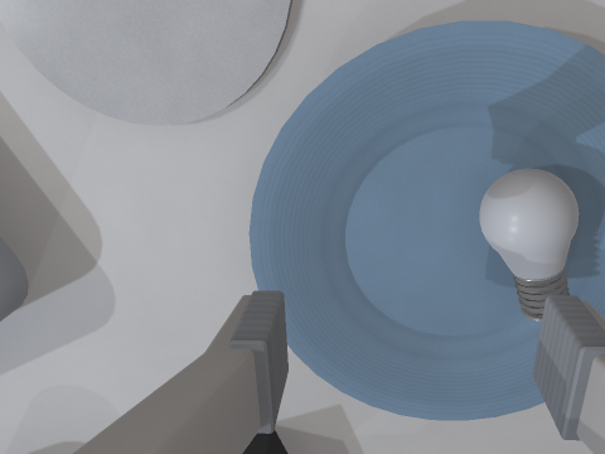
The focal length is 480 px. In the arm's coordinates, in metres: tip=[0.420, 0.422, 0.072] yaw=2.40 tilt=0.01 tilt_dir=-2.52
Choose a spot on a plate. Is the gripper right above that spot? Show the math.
Plate: at (414, 196)
Where the gripper would land: (396, 224)
Error right in the picture ~ 0.006 m
Error up in the picture ~ 0.011 m
Picture right, in the arm's axes = (cos(yaw), sin(yaw)) = (cos(2.40), sin(2.40)) = (-0.737, 0.675)
Picture up, in the arm's axes = (-sin(yaw), cos(yaw)) = (-0.675, -0.737)
Move = error right * picture right + error up * picture up = 0.006 * (-0.737, 0.675) + 0.011 * (-0.675, -0.737) = (-0.012, -0.004) m
Target = tip + move = (0.420, 0.422) + (-0.012, -0.004) = (0.408, 0.418) m
Distance to move = sqrt((-0.012)**2 + (-0.004)**2) = 0.013 m
Lined up (within 0.02 m)? 0.013 < 0.02, so yes
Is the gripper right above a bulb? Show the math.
Bulb: at (531, 232)
Where the gripper would land: (396, 224)
Error right in the picture ~ 0.039 m
Error up in the picture ~ 0.010 m
Picture right, in the arm's axes = (cos(yaw), sin(yaw)) = (cos(2.40), sin(2.40)) = (-0.737, 0.675)
Picture up, in the arm's axes = (-sin(yaw), cos(yaw)) = (-0.675, -0.737)
Move = error right * picture right + error up * picture up = 0.039 * (-0.737, 0.675) + 0.010 * (-0.675, -0.737) = (-0.035, 0.019) m
Target = tip + move = (0.420, 0.422) + (-0.035, 0.019) = (0.385, 0.441) m
Distance to move = sqrt((-0.035)**2 + 0.019**2) = 0.040 m
Lined up (within 0.02 m)? 0.040 >= 0.02, so no
